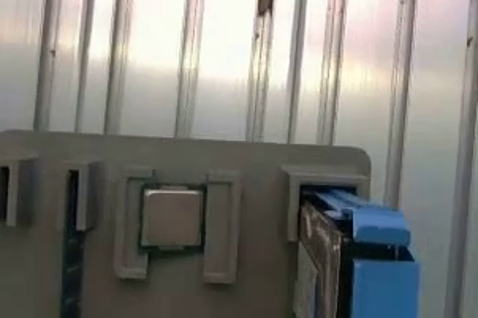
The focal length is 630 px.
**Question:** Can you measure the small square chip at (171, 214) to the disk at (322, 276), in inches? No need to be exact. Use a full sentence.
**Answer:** The real-world distance between the small square chip at (171, 214) and the disk at (322, 276) is approximately 5 in.

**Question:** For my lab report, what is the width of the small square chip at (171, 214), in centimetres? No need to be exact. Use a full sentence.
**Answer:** In reality, the small square chip at (171, 214) is 3 cm wide.

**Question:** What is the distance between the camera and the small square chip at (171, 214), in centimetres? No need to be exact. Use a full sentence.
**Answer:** The small square chip at (171, 214) is at a depth of 33 cm.

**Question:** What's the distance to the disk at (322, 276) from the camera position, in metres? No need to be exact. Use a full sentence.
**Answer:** In camera coordinates, the disk at (322, 276) has a depth of 0.22 m.

